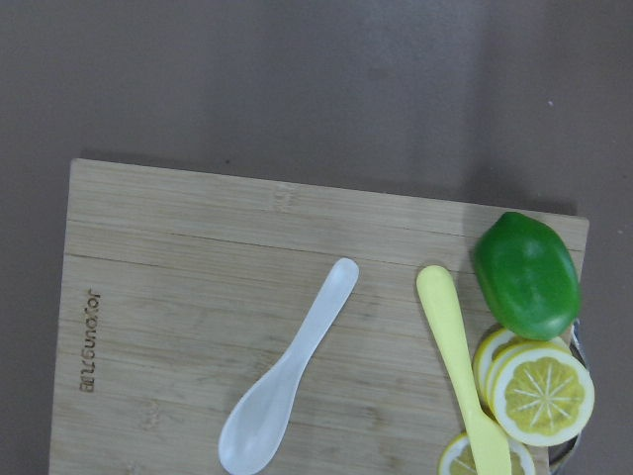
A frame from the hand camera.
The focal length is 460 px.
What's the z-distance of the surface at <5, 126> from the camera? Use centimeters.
31.8
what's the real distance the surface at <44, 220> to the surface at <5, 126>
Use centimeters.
7.1
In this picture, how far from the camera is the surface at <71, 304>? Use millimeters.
306
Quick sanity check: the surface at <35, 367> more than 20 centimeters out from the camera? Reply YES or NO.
YES
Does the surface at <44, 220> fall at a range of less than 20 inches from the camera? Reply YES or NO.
YES
